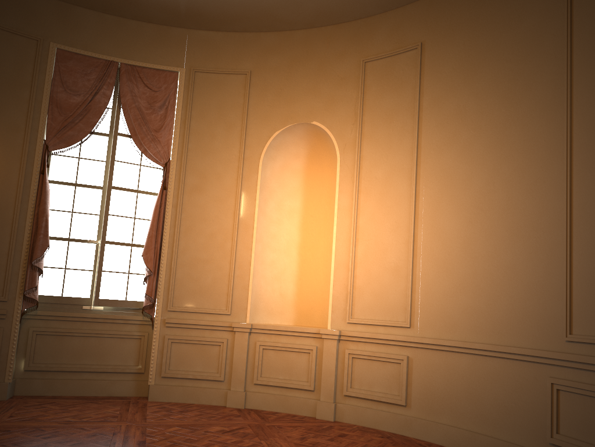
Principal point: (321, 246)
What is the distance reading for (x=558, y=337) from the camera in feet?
11.9

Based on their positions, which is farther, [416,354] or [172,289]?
[172,289]

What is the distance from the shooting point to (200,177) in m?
5.87

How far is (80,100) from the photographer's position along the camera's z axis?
5.62 m

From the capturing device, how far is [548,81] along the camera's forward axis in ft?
13.0

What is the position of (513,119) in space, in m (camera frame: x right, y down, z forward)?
(1.58, -1.05, 4.24)

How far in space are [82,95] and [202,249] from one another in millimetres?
2128

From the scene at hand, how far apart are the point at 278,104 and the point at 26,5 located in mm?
2837

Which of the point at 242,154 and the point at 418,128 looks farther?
the point at 242,154

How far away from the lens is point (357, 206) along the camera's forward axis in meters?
5.34

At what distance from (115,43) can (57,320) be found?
10.4 ft

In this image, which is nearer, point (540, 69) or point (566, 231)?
point (566, 231)

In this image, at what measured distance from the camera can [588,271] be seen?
3.45 meters

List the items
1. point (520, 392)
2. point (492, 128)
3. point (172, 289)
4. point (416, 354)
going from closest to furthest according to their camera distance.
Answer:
point (520, 392)
point (492, 128)
point (416, 354)
point (172, 289)

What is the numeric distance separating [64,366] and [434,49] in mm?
5063

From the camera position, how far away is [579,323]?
3.48 meters

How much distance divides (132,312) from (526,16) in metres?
4.90

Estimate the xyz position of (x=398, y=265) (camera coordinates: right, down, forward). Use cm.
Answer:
(75, 18, 498)

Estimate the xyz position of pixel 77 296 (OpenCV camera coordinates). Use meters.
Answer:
(-2.68, 0.54, 5.67)

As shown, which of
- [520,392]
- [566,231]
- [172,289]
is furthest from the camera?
[172,289]

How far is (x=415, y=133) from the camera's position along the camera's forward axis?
503cm

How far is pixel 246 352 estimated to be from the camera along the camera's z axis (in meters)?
5.52

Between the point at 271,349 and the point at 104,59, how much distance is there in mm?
3743
